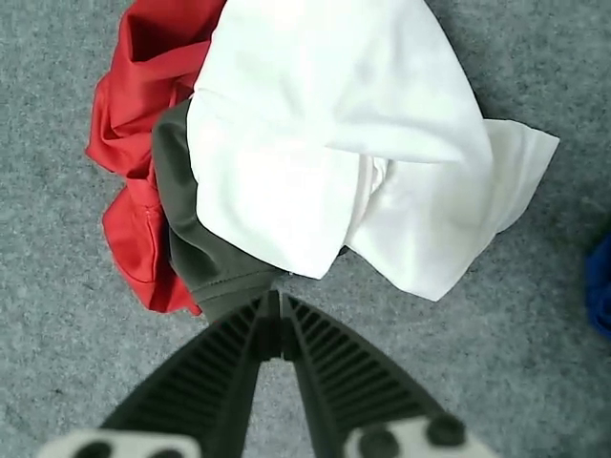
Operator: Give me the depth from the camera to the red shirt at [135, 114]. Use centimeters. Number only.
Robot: 26.6
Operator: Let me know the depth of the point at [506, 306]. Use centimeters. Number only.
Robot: 26.4
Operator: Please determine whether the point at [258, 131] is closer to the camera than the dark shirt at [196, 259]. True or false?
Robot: True.
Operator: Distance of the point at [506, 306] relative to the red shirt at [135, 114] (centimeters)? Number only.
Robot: 25.6
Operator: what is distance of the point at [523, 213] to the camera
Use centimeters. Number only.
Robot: 26.4
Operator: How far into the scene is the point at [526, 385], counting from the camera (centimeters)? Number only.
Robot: 26.0
